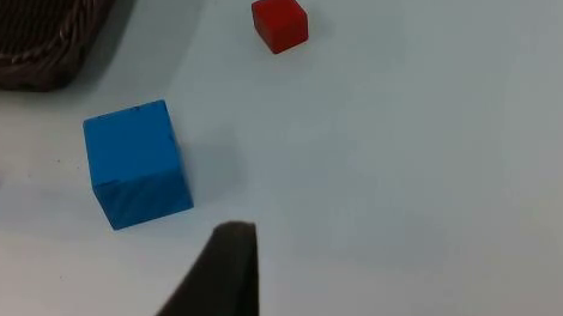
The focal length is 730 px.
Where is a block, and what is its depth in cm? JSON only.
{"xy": [134, 155], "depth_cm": 40.8}
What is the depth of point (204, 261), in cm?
10.1
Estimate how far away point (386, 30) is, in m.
0.527
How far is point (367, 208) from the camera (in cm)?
43.4
